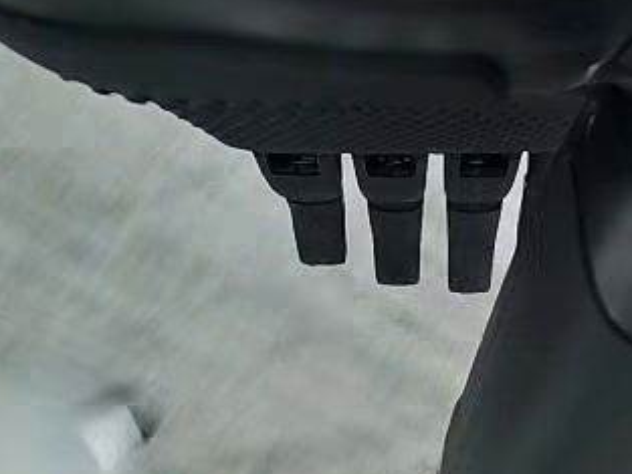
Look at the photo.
Prompt: How far into the scene is the point at x=101, y=313, counting from the camera, in inches? Round it. Leave out the unit.
Response: 23

Prompt: Depth reading at the point at x=57, y=279, in inches? Round it. Leave out the unit.
Response: 23

Prompt: What is the range offset of the point at x=277, y=462 behind the point at x=227, y=95, in inches? Round it. Leave out the unit.
Response: 22

Prompt: What's the camera depth reading for the point at x=497, y=307, in inches? Round it. Leave out the unit.
Response: 3

Prompt: The point at x=265, y=462 farther than the point at x=558, y=194 by, in inches? Round it. Leave out the unit.
Response: 22

Prompt: Could you tell me how far apart the point at x=497, y=307 and the point at x=277, y=462 really are, in inches? Round it. Leave out the unit.
Response: 24

